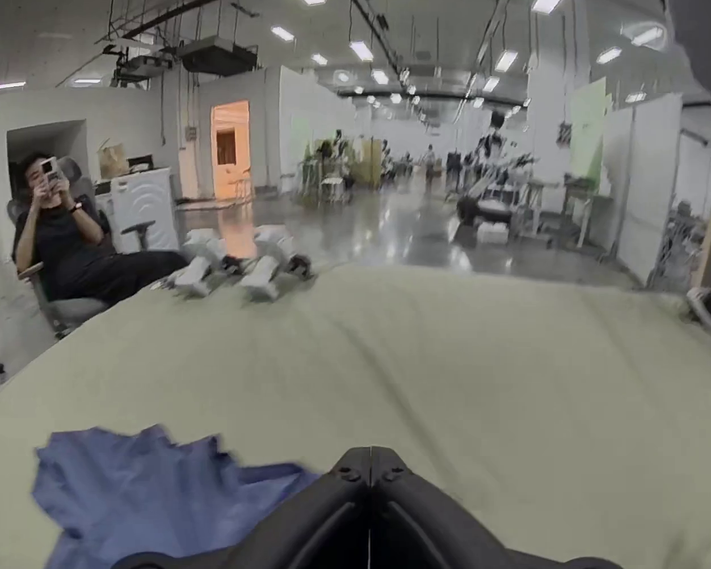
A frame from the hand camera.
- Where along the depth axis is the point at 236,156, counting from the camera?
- It's roughly 676.9 cm from the lens.
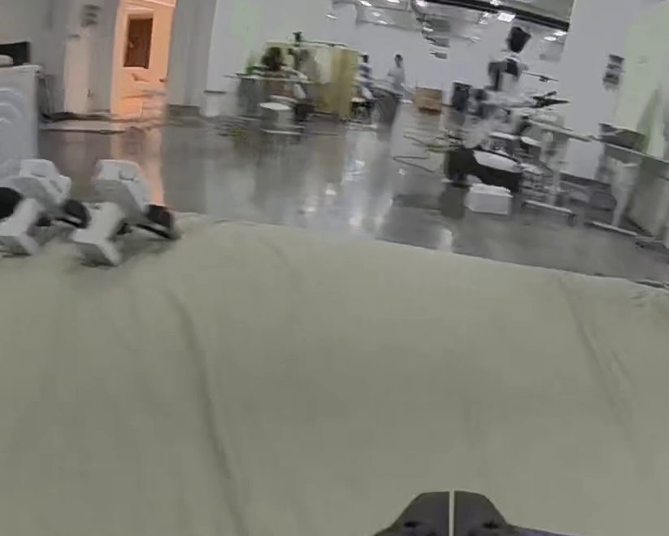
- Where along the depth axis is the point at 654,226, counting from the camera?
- It's roughly 315.3 cm from the lens.
